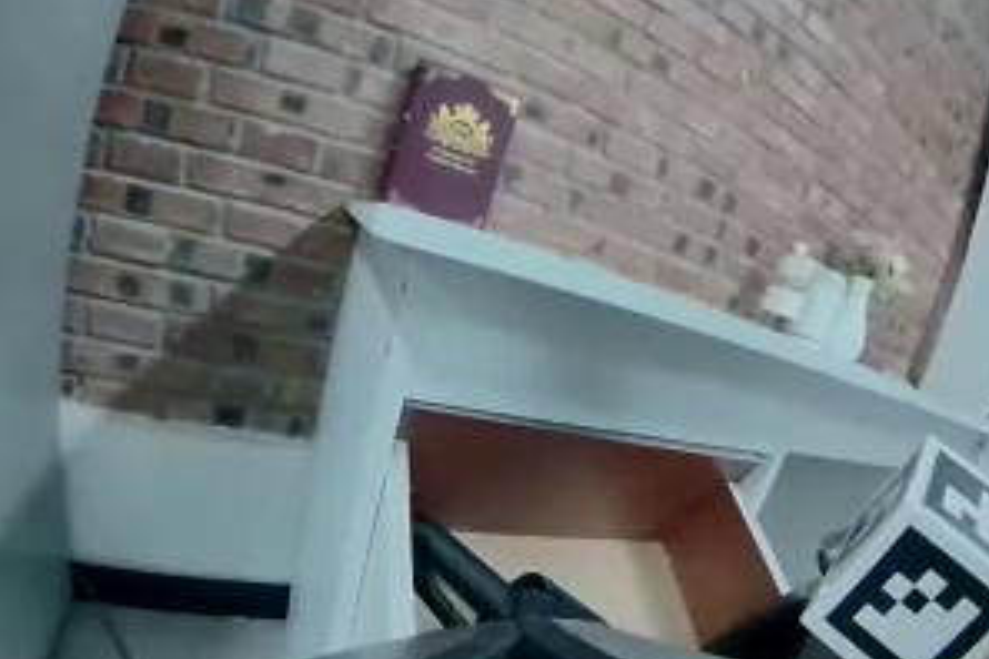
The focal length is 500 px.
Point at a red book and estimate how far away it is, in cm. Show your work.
Location: (454, 124)
Edge pixels: (397, 130), (503, 158)
Apparent span = √((503 - 397)² + (158 - 130)²) = 110 px
Physical span ≈ 15.8 cm
Depth = focal length × physical span / apparent span = 500 × 15.8 / 110 = 71.8 cm
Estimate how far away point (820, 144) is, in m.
1.010
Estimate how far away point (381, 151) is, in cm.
69.4
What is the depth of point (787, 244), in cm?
106.5
